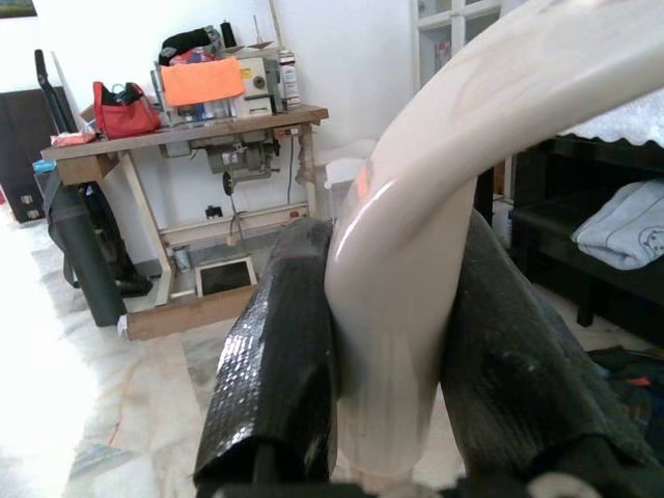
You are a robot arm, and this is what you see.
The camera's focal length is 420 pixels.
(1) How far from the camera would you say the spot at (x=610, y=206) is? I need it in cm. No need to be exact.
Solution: 87 centimetres
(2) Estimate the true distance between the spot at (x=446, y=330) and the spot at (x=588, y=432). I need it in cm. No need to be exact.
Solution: 5 centimetres
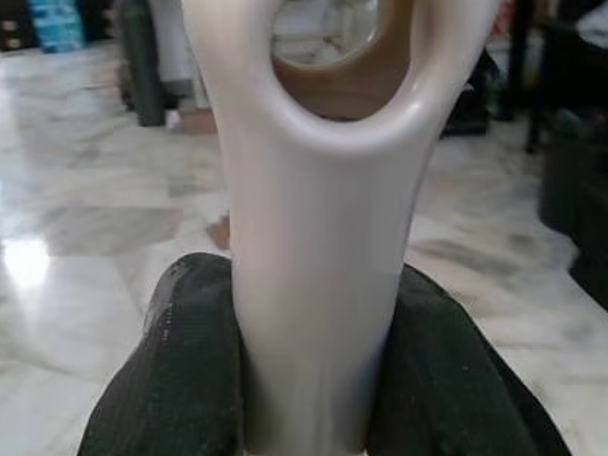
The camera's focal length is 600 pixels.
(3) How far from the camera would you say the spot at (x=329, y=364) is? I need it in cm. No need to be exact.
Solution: 7 centimetres
